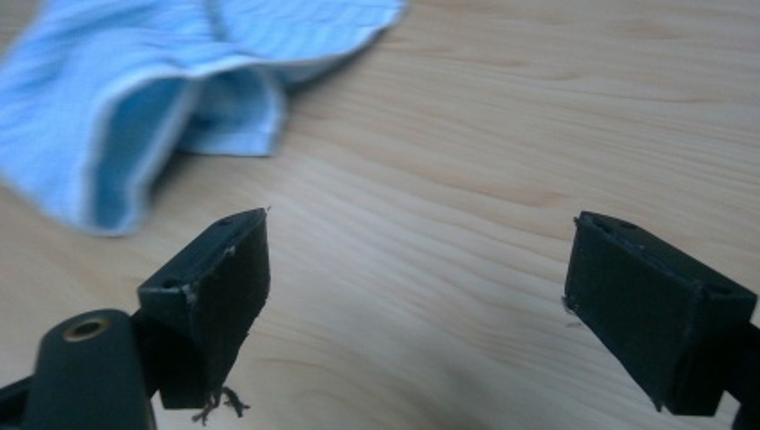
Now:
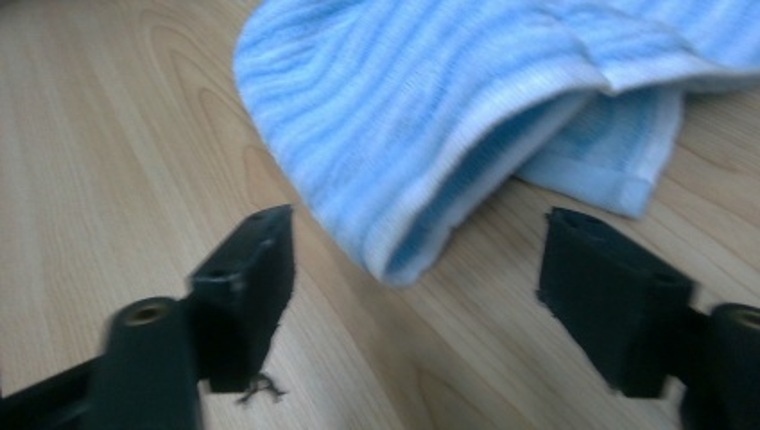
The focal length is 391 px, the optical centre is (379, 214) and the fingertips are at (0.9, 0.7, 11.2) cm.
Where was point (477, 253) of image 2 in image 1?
[174, 203]
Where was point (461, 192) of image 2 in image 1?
[142, 163]
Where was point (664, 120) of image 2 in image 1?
[265, 96]
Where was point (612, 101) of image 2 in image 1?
[240, 93]
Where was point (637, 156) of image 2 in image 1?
[261, 121]
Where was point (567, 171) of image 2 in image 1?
[225, 140]
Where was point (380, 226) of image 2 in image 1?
[69, 187]
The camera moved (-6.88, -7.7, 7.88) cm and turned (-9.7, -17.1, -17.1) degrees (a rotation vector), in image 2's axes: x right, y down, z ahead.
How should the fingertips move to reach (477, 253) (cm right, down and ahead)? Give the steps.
Same point in image 1: (174, 203)
Lens distortion: small
Corrected for the turn = (174, 203) rotated by (9.7, 17.1, 17.1) degrees = (322, 101)
Parallax in x = 322 - 477 = -155 px
Pixels from centre = 322 - 379 = -57 px
Depth = (focal length * move right - pixels from centre * move ahead) / parallax = (391 * (-6.88) - (-57) * 7.88) / (-155) = (-2690.08 - (-449.16)) / (-155) = -2240.92 / (-155) = 14.5 cm
Right of the camera = (x - centre x) * depth / focal length = (477 - 379) * 14.5 / 391 = 3.6 cm
Down from the camera = (y - centre y) * depth / focal length = (253 - 214) * 14.5 / 391 = 1.4 cm
From the fingertips = (right, down, depth) - fingertips = (3.6, 1.4, 14.5) - (0.9, 0.7, 11.2) = (2.7, 0.7, 3.3) cm
Would closing now pinch that exact spot? no
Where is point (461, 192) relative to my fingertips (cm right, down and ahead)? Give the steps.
Same point in image 1: (142, 163)
Lens distortion: small
Corrected for the turn = (142, 163) rotated by (9.7, 17.1, 17.1) degrees = (304, 57)
Parallax in x = 304 - 461 = -157 px
Pixels from centre = 304 - 379 = -75 px
Depth = (focal length * move right - pixels from centre * move ahead) / parallax = (391 * (-6.88) - (-75) * 7.88) / (-157) = (-2690.08 - (-591)) / (-157) = -2099.08 / (-157) = 13.4 cm
Right of the camera = (x - centre x) * depth / focal length = (461 - 379) * 13.4 / 391 = 2.8 cm
Down from the camera = (y - centre y) * depth / focal length = (192 - 214) * 13.4 / 391 = -0.8 cm
From the fingertips = (right, down, depth) - fingertips = (2.8, -0.8, 13.4) - (0.9, 0.7, 11.2) = (1.9, -1.5, 2.2) cm
Would closing now pinch that exact spot? no
